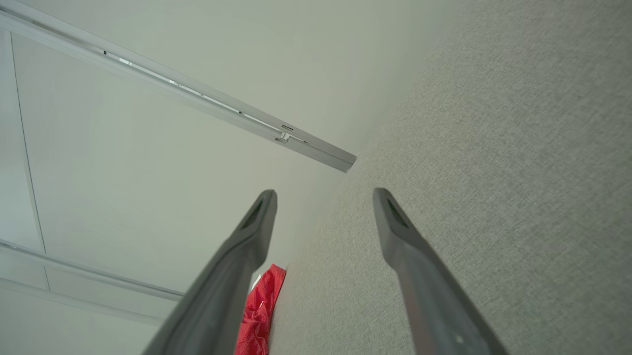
[request] At what distance from the camera does pixel (345,167) appear?
[A] 82.2 centimetres [B] 122.0 centimetres
[reply] A
[request] At what distance from the camera does pixel (258,174) appear?
[A] 891.0 centimetres [B] 185.1 centimetres [C] 84.4 centimetres [D] 406.2 centimetres
[reply] C
[request] At what distance from the camera does pixel (203,159) appear?
[A] 48.2 centimetres [B] 81.2 centimetres
[reply] B
[request] At what distance from the camera does pixel (152,270) appear?
[A] 169.0 centimetres [B] 111.4 centimetres
[reply] B
[request] At what distance from the camera does pixel (90,64) appear?
[A] 125.9 centimetres [B] 65.2 centimetres [C] 243.3 centimetres [D] 33.7 centimetres
[reply] B
[request] At what distance from the camera does pixel (123,70) appear?
[A] 66.1 centimetres [B] 38.0 centimetres
[reply] A
[request] Distance between pixel (258,174) and pixel (345,167) please
[A] 16.9 centimetres [B] 9.4 centimetres [C] 54.0 centimetres [D] 30.2 centimetres
[reply] D
